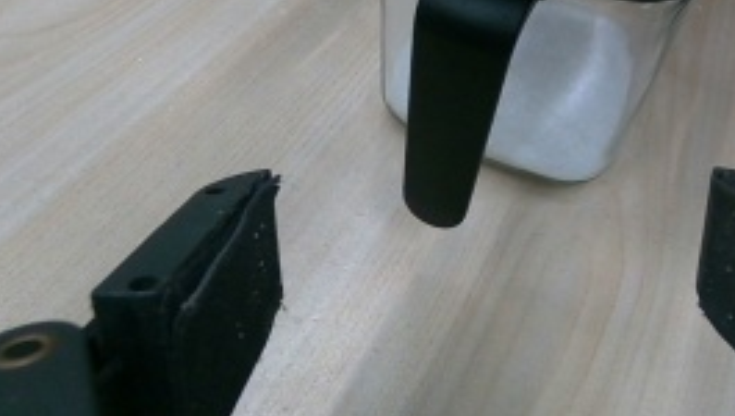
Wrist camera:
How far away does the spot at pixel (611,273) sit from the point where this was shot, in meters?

0.154

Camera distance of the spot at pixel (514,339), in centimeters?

14.5

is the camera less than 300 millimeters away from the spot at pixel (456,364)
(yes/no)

yes

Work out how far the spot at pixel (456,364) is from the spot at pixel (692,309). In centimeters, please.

6.3

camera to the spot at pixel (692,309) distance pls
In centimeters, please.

14.7

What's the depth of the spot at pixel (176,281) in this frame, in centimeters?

7.2

